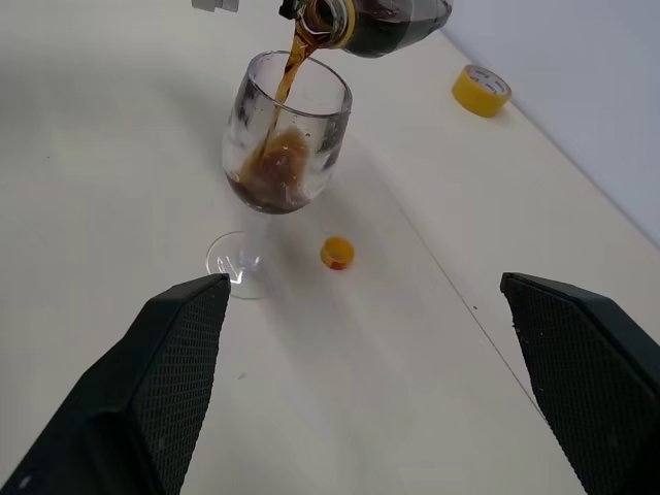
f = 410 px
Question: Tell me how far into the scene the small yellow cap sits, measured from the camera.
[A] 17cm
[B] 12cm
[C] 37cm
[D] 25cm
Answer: [C]

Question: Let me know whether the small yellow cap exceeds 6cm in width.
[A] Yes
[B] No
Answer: [B]

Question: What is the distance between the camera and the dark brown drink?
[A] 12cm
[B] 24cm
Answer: [B]

